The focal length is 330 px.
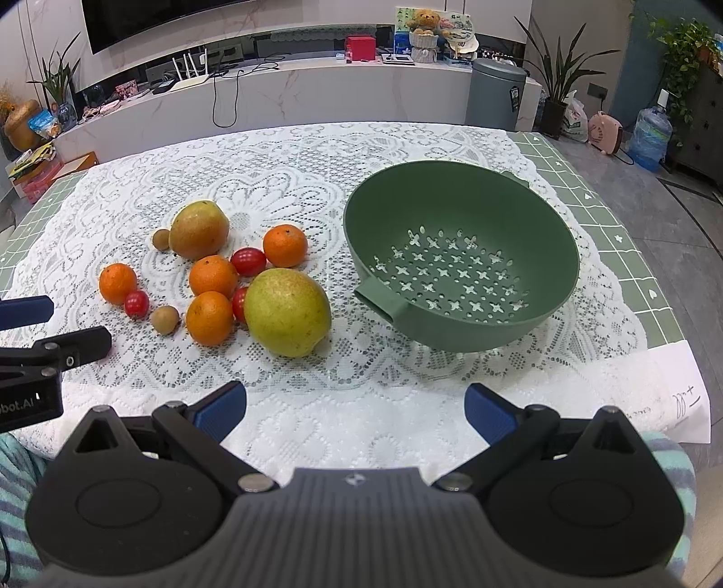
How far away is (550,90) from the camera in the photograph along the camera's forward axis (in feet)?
4.535

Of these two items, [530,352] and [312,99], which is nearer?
[530,352]

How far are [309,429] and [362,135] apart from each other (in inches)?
18.90

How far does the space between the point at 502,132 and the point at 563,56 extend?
1.515 metres

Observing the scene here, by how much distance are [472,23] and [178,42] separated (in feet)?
5.170

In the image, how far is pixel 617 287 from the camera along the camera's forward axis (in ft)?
1.040

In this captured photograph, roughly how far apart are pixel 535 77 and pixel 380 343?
2016 millimetres

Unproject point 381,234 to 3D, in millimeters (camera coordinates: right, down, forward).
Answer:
(25, -68, 327)

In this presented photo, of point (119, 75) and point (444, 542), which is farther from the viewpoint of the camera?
point (119, 75)

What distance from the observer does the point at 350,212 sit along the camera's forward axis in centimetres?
27.2

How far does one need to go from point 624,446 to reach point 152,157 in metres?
0.749

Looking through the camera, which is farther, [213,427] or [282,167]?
[282,167]

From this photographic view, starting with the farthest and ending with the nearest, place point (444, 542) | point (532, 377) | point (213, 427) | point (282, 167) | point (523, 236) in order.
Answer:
1. point (282, 167)
2. point (523, 236)
3. point (532, 377)
4. point (213, 427)
5. point (444, 542)

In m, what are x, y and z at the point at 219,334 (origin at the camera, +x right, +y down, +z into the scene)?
(-0.113, 0.025, 0.265)

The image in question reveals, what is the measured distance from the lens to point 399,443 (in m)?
0.231

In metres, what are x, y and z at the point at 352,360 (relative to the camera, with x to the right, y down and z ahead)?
(-0.003, 0.046, 0.273)

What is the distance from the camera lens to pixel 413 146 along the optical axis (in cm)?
50.4

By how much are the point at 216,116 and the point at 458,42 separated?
1.292m

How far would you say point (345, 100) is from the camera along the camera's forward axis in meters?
1.414

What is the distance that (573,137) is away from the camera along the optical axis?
154.0 centimetres

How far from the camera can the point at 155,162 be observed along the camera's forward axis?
0.522 metres

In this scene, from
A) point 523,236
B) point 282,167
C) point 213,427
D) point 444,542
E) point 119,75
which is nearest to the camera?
point 444,542

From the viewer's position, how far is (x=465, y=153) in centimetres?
49.4
